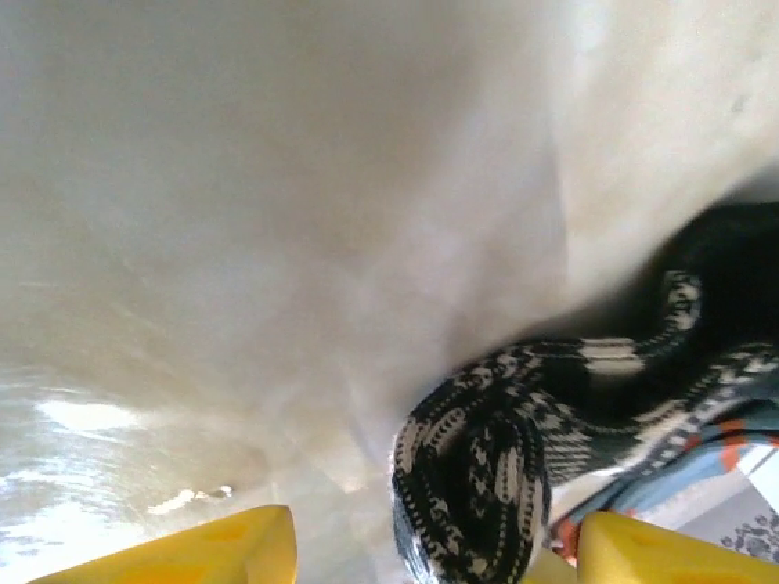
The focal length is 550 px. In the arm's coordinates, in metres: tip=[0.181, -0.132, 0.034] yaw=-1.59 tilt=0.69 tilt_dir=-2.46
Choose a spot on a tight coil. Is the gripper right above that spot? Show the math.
Tight coil: pixel (475, 505)
Spot straight below the gripper: (437, 535)
Offset right in the image ~ 0.007 m
Offset up in the image ~ 0.003 m
Image right, in the arm's axes = (cos(yaw), sin(yaw)) = (cos(-1.59), sin(-1.59)) = (-0.019, -1.000)
Image up, in the arm's axes = (-sin(yaw), cos(yaw)) = (1.000, -0.019)
Move = offset right * image right + offset up * image up = 0.007 * (-0.019, -1.000) + 0.003 * (1.000, -0.019) = (0.003, -0.007) m
Goal = tip + move = (0.181, -0.132) + (0.003, -0.007) = (0.184, -0.139) m
Length of the move = sqrt(0.003**2 + (-0.007)**2) = 0.008 m
Lined up (within 0.02 m)? 0.008 < 0.02, so yes
